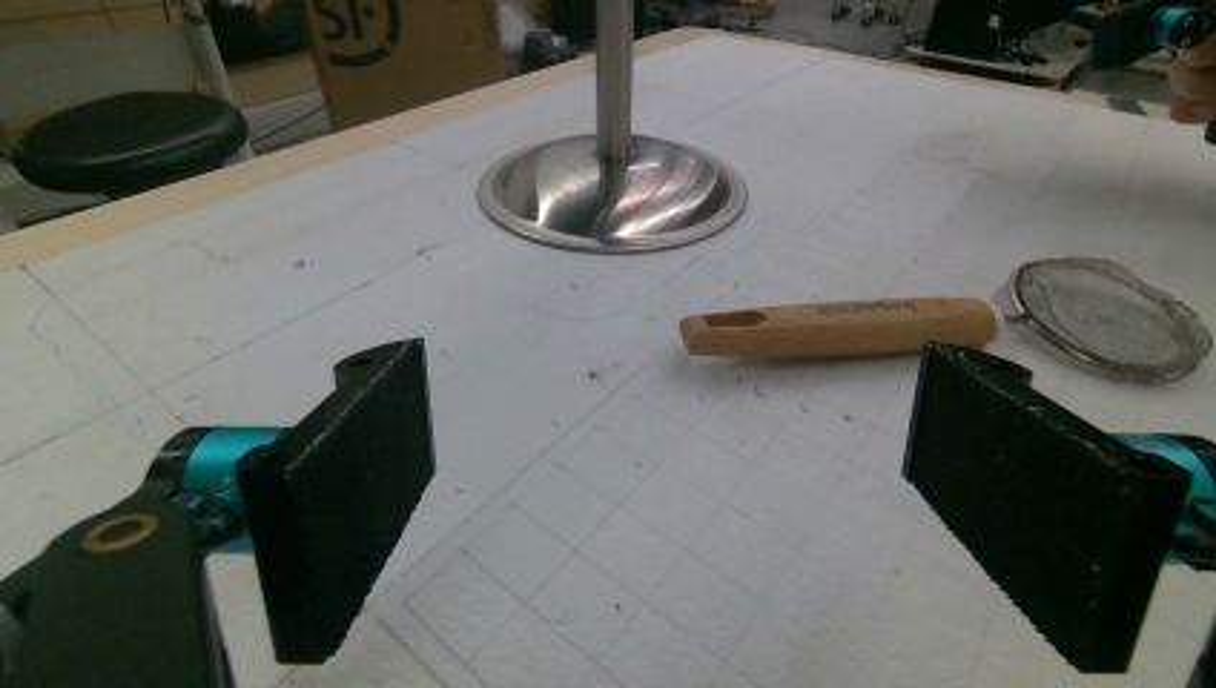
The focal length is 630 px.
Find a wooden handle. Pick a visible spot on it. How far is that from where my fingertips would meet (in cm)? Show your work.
Where the fingertips would meet: at (661, 385), depth ≈ 11.4 cm
Wooden handle: at (887, 325), depth ≈ 23.0 cm
Forward = object depth - fingertip depth = 23.0 - 11.4 = 11.6 cm
Right of the fingertips ≈ 9.4 cm
Down from the fingertips ≈ -1.4 cm
Straight-line distance = √(forward² + right² + down²) = √(11.6² + 9.4² + (-1.4)²) = 15.0 cm
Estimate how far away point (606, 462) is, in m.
0.199
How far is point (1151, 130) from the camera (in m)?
0.448
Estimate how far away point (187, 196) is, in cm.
34.2
